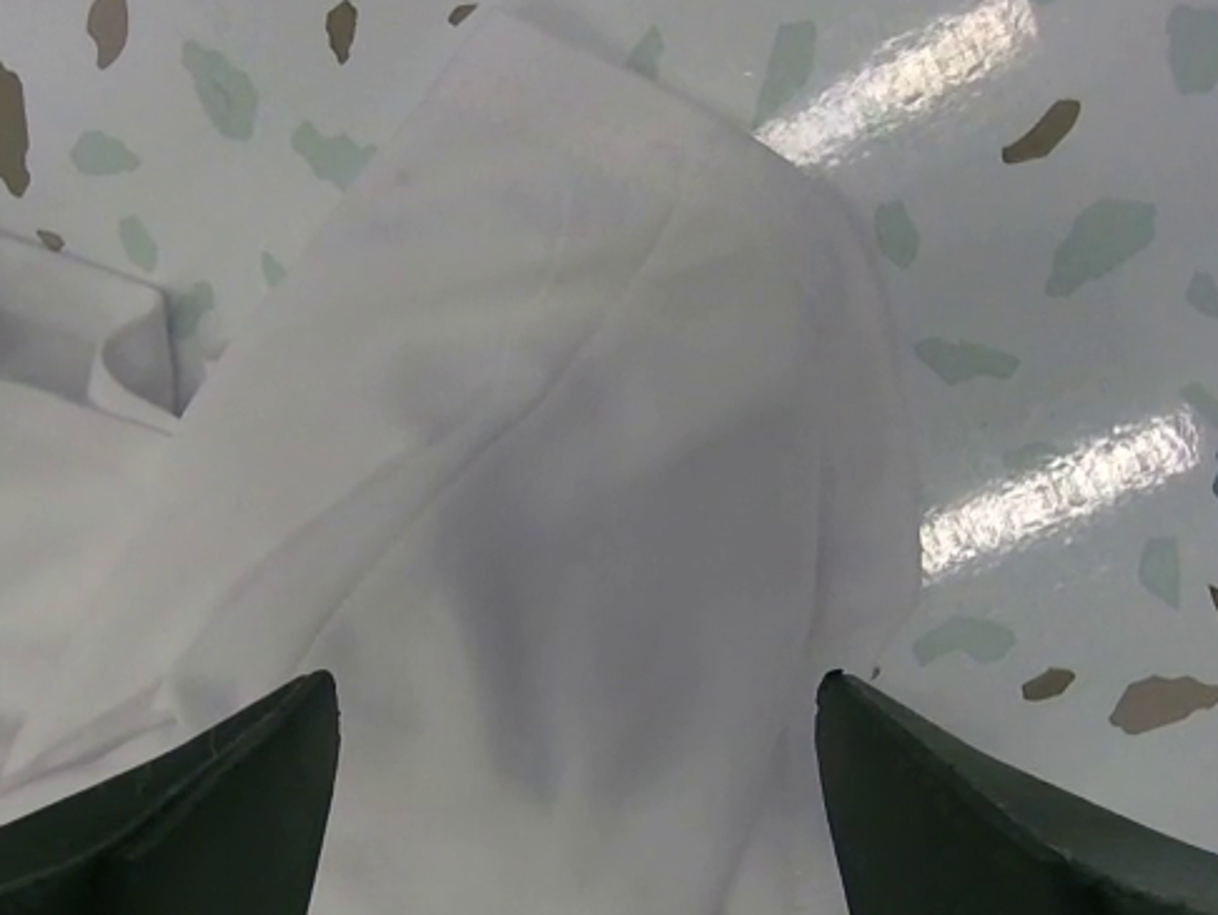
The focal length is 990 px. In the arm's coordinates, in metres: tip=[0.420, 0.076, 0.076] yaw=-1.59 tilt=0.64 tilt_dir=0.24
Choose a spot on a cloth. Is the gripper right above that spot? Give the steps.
Cloth: pixel (545, 465)
Where the gripper would land: (634, 590)
Error right in the image ≈ -0.019 m
Error up in the image ≈ 0.027 m
Image right, in the arm's axes = (cos(yaw), sin(yaw)) = (cos(-1.59), sin(-1.59)) = (-0.019, -1.000)
Image up, in the arm's axes = (-sin(yaw), cos(yaw)) = (1.000, -0.019)
Move = error right * image right + error up * image up = -0.019 * (-0.019, -1.000) + 0.027 * (1.000, -0.019) = (0.027, 0.018) m
Target = tip + move = (0.420, 0.076) + (0.027, 0.018) = (0.447, 0.094) m
Distance to move = sqrt(0.027^2 + 0.018^2) = 0.032 m
Lined up (within 0.02 m)? 0.032 >= 0.02, so no
